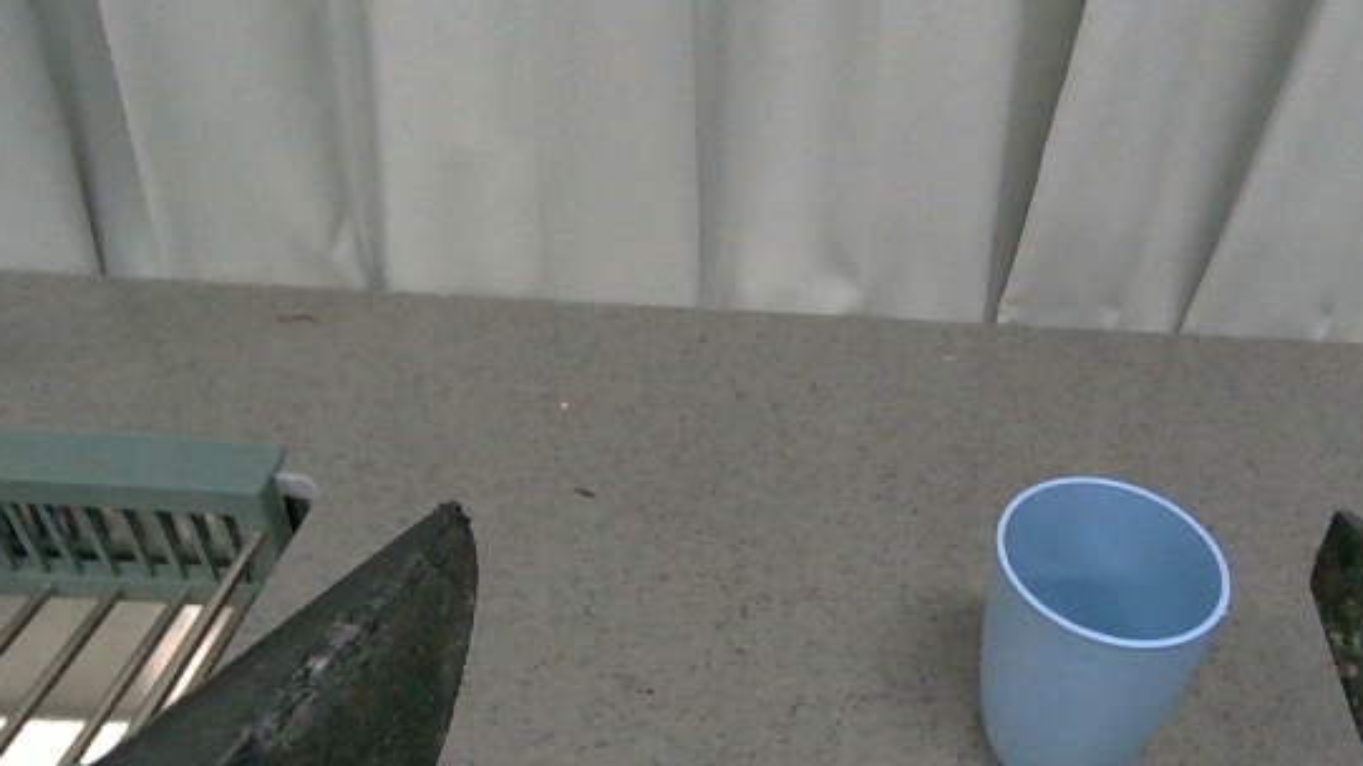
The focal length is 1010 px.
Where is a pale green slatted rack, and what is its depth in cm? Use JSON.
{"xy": [109, 520], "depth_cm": 50.6}
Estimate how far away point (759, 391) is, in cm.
59.2
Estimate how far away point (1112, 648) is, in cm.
31.4
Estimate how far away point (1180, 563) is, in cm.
36.7
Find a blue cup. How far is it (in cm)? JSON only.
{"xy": [1112, 588], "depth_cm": 39.4}
